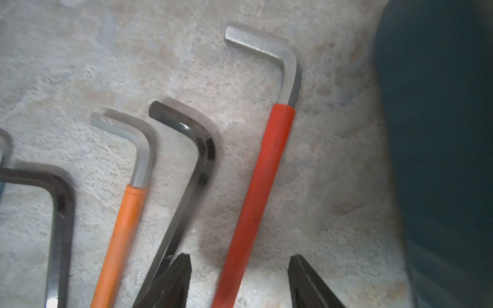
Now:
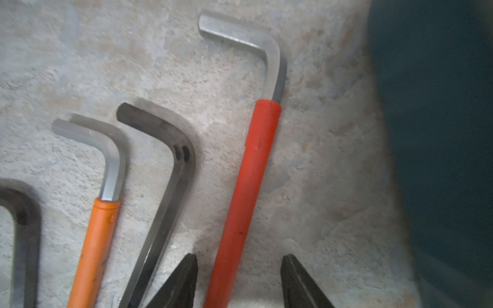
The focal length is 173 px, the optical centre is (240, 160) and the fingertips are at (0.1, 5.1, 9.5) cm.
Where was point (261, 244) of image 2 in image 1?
[271, 232]
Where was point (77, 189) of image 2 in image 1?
[108, 176]
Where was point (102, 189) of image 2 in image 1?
[133, 177]
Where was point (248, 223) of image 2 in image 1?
[261, 213]
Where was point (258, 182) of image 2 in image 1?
[272, 178]
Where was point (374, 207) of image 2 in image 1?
[373, 203]
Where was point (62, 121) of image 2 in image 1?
[98, 115]
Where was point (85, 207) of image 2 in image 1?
[114, 192]
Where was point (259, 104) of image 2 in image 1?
[276, 108]
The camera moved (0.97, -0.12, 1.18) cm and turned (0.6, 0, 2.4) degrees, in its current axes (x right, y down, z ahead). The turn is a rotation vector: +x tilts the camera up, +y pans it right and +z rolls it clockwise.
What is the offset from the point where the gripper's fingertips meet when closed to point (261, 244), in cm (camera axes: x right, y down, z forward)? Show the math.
Same point in image 1: (271, 232)
Lens distortion: small
Corrected for the turn = (271, 232) rotated by (-0.6, 0, -2.4) degrees = (274, 233)
Shift in x = 274 − 261 = 13 px
Pixels from centre = 274 − 240 = 34 px
Depth = (focal length × move right − pixels from centre × move ahead) / shift = (173 × 0.97 − 34 × 1.18) / 13 = (167.81 − 40.12) / 13 = 127.69 / 13 = 9.8 cm
Right of the camera ≈ 1.2 cm
Down from the camera ≈ 4.4 cm
From the fingertips = (right, down, depth) − fingertips = (1.2, 4.4, 9.8) − (0.1, 5.1, 9.5) = (1.1, -0.7, 0.3) cm
Between the fingers? maybe
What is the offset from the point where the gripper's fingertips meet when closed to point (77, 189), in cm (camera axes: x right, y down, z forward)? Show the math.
Same point in image 1: (108, 176)
Lens distortion: small
Corrected for the turn = (108, 176) rotated by (-0.6, 0, -2.4) degrees = (109, 183)
Shift in x = 109 − 77 = 32 px
Pixels from centre = 109 − 240 = -131 px
Depth = (focal length × move right − pixels from centre × move ahead) / shift = (173 × 0.97 − (-131) × 1.18) / 32 = (167.81 − (-154.58)) / 32 = 322.39 / 32 = 10.1 cm
Right of the camera = (x − centre x) × depth / focal length = (77 − 240) × 10.1 / 173 = -9.5 cm
Down from the camera = (y − centre y) × depth / focal length = (189 − 160) × 10.1 / 173 = 1.7 cm
From the fingertips = (right, down, depth) − fingertips = (-9.5, 1.7, 10.1) − (0.1, 5.1, 9.5) = (-9.6, -3.4, 0.6) cm
Between the fingers? no
